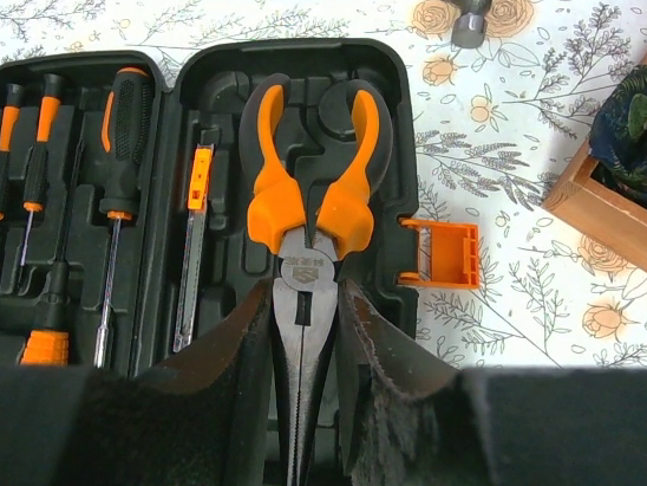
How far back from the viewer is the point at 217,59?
0.286 m

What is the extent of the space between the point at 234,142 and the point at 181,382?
0.232 meters

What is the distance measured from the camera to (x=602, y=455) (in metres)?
0.031

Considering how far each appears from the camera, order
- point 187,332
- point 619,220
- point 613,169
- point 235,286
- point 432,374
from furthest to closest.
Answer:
1. point 235,286
2. point 187,332
3. point 619,220
4. point 613,169
5. point 432,374

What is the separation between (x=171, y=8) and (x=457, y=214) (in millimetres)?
253

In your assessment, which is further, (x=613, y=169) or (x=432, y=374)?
(x=613, y=169)

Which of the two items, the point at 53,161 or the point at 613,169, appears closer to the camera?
the point at 613,169

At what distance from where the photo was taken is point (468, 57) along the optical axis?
0.948 feet

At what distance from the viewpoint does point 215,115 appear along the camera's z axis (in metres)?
0.286

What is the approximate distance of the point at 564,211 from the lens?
251 millimetres

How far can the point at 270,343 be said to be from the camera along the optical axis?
129mm

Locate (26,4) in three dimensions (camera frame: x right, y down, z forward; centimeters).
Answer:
(-23.9, -19.2, 35.4)

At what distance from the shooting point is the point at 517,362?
0.254 metres

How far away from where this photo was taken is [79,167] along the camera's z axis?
29.2cm

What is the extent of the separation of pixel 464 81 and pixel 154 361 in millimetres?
248

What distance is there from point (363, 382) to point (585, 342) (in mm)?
216

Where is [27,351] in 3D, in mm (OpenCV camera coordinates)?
(-175, 64, 266)

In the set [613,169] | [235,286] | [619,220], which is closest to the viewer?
[613,169]

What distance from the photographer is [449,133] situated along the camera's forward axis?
0.926ft

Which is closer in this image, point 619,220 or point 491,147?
point 619,220

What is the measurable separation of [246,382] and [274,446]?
17.7cm

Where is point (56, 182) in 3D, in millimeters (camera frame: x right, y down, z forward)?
(-173, -39, 290)

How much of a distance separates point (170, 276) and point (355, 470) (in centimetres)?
19.4
